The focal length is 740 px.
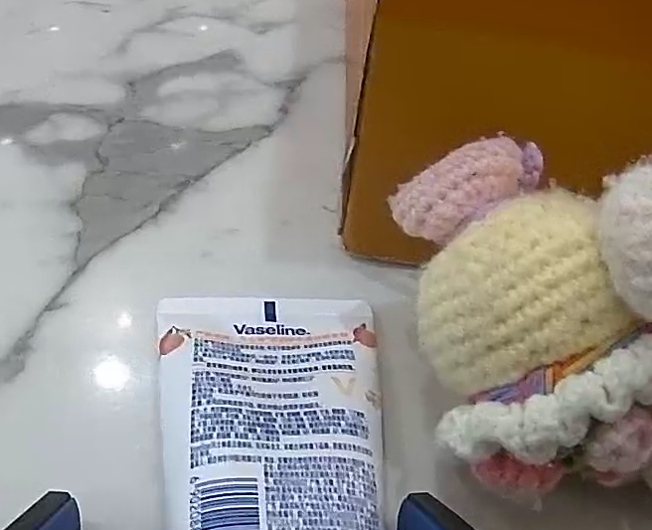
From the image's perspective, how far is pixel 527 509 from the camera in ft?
0.55

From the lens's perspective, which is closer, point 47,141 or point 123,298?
point 123,298

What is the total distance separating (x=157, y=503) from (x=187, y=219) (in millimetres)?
96

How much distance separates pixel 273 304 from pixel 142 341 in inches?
1.45

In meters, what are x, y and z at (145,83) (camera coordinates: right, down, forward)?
(-0.070, -0.073, 0.282)

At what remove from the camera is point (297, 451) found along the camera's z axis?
15.1 cm

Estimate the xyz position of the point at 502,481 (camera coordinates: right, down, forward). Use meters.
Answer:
(0.037, 0.044, 0.146)

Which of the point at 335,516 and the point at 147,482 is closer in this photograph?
the point at 335,516

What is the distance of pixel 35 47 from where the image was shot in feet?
0.98

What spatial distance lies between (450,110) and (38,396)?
127mm

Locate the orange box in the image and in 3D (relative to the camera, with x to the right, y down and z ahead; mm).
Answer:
(637, 68), at (77, -49, 166)

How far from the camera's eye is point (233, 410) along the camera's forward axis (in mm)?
160

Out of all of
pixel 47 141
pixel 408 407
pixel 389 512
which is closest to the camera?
pixel 389 512

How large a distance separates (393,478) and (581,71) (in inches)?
4.25

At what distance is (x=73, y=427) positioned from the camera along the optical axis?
17.3 cm

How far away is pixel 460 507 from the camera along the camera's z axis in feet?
0.55

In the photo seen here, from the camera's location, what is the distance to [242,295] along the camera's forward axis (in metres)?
0.21

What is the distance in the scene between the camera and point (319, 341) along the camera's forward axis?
0.611ft
